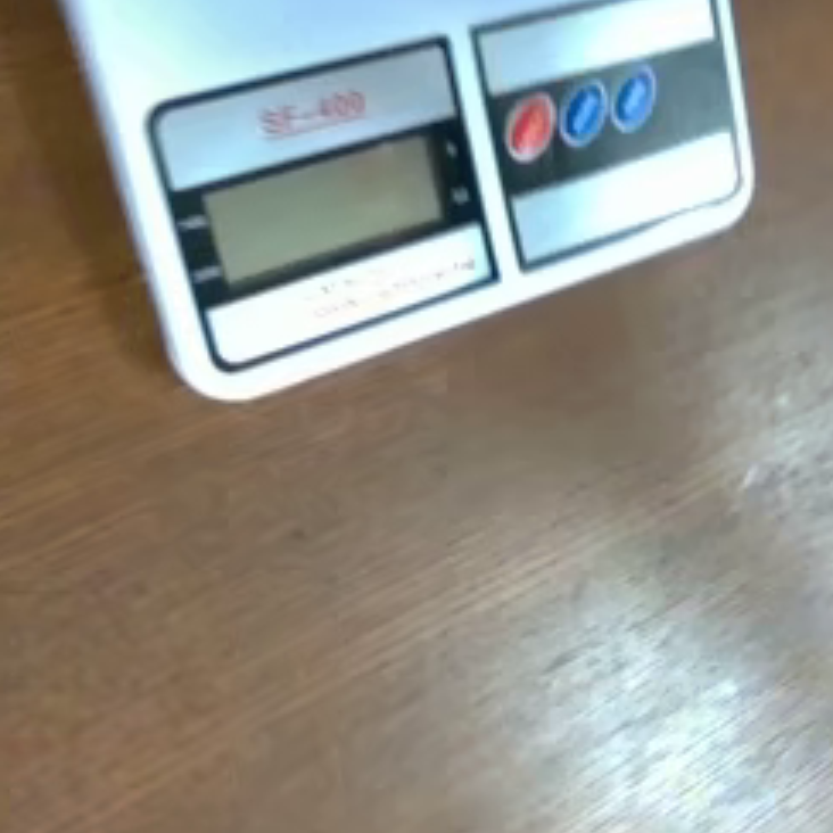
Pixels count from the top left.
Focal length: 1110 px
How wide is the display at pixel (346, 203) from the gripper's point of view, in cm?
1.8 cm
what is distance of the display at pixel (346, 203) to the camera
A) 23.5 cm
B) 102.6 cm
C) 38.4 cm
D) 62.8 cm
A
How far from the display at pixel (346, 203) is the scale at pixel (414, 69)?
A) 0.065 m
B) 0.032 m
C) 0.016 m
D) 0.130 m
B
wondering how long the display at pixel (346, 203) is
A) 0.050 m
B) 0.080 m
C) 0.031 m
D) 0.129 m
A
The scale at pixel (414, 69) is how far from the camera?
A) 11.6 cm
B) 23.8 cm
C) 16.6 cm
B
